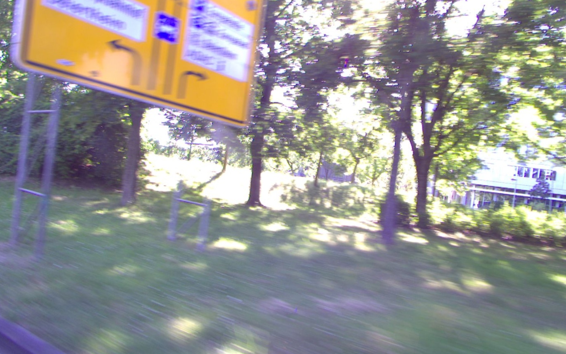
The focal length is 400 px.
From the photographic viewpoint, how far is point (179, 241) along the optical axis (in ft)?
25.8

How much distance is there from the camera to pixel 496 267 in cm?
771

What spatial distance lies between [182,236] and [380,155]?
28.2 metres

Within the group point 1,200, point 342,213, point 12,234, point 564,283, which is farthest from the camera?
point 342,213

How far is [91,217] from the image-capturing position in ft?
29.7

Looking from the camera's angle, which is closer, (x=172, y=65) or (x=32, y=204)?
(x=172, y=65)

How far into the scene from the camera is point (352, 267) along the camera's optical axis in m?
6.75

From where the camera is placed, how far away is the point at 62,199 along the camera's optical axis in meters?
11.6

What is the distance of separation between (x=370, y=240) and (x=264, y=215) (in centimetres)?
512

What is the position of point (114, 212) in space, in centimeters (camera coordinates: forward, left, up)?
(1055, 419, -86)

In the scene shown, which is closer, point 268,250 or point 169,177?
point 268,250

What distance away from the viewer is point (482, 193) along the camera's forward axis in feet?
222

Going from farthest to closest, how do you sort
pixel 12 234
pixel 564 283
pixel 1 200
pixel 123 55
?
pixel 1 200 > pixel 564 283 > pixel 12 234 > pixel 123 55

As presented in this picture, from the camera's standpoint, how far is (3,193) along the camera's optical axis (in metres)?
11.0

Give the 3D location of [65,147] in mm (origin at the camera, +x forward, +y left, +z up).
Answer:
(13664, 6900, 906)

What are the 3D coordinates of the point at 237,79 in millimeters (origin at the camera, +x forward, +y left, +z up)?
(7116, 760, 1600)

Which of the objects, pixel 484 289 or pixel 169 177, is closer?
pixel 484 289

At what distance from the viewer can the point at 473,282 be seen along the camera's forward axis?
6395mm

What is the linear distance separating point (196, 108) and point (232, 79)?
900mm

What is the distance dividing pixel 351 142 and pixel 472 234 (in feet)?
44.0

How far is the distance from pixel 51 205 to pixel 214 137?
4.66 meters

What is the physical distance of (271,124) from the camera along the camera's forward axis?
12.7 metres

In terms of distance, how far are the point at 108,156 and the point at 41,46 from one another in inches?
432
